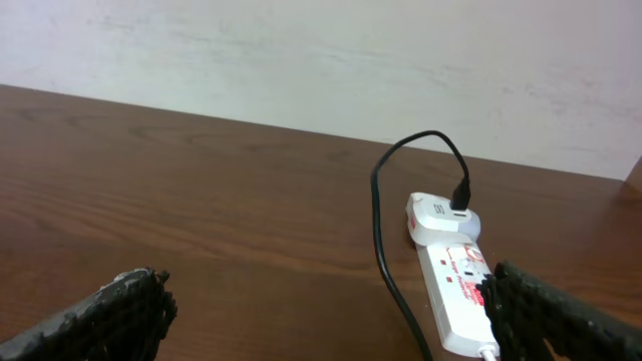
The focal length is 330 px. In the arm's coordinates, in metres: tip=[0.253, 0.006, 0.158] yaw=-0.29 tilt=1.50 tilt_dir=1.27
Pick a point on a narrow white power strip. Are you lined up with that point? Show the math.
Narrow white power strip: at (444, 230)
Going straight down, the gripper lands: below the image
Error right in the image ≈ 0.146 m
Error up in the image ≈ 0.208 m
Image right, in the arm's axes = (cos(yaw), sin(yaw)) = (cos(-0.29), sin(-0.29)) = (0.958, -0.286)
Image up, in the arm's axes = (-sin(yaw), cos(yaw)) = (0.286, 0.958)
Move = error right × image right + error up × image up = 0.146 × (0.958, -0.286) + 0.208 × (0.286, 0.958) = (0.199, 0.158) m
Target = tip + move = (0.253, 0.006) + (0.199, 0.158) = (0.452, 0.164) m
Distance to move = √(0.199² + 0.158²) = 0.254 m
Lined up (within 0.02 m)? 0.254 ≥ 0.02, so no
